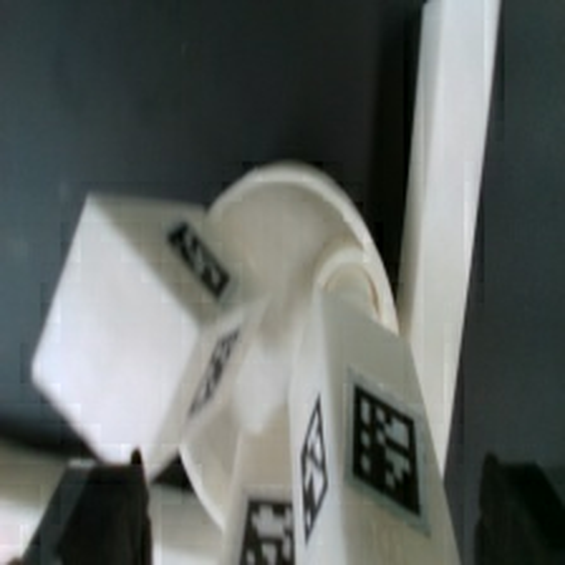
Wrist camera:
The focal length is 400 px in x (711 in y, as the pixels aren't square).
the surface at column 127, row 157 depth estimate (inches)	7.7
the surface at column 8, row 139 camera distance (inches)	7.8
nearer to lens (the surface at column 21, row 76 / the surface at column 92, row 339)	surface at column 92, row 339
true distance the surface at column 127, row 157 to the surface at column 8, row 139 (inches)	2.4
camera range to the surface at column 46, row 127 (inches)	7.7
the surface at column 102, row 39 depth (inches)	7.4
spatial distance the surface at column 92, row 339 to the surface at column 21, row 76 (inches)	5.1
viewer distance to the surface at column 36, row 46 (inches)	7.5
